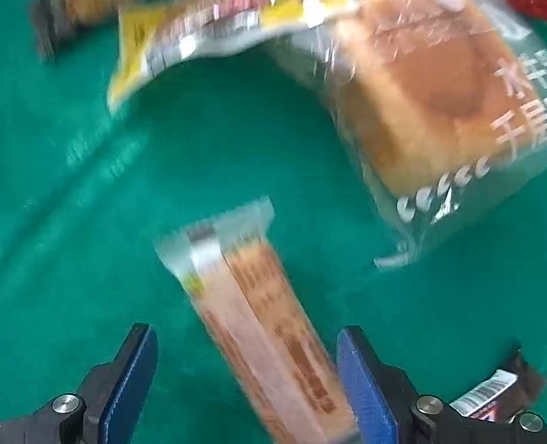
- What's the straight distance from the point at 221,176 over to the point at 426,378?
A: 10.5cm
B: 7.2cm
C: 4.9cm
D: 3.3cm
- A
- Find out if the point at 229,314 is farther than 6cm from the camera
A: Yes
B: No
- A
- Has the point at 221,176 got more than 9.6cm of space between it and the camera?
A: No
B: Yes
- B
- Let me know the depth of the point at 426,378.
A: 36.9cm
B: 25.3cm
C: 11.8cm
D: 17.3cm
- C
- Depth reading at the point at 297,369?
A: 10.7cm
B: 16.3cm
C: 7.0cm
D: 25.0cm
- A
